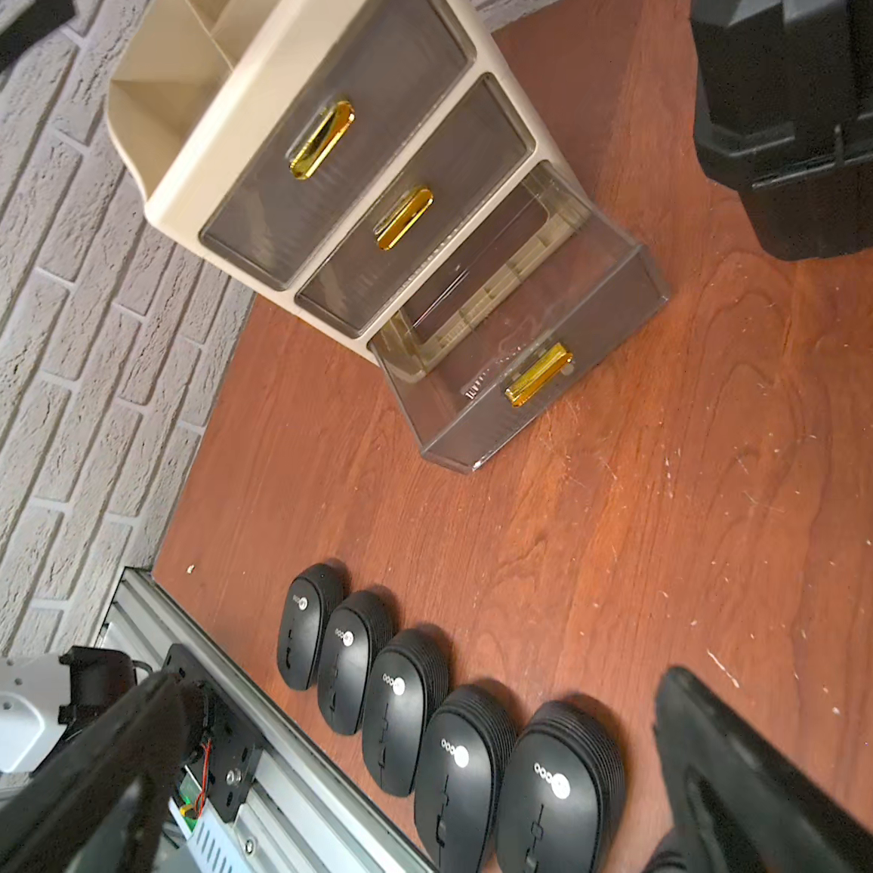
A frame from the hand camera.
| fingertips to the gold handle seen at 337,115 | 11.7 inches |
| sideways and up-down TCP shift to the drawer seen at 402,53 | Left by 0.6 inches; up by 5.1 inches |
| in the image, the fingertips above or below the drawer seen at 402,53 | Below |
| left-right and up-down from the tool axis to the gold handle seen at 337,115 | Left by 2.1 inches; up by 3.9 inches |
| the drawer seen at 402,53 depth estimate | 11.4 inches |
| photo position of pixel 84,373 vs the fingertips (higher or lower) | Higher |
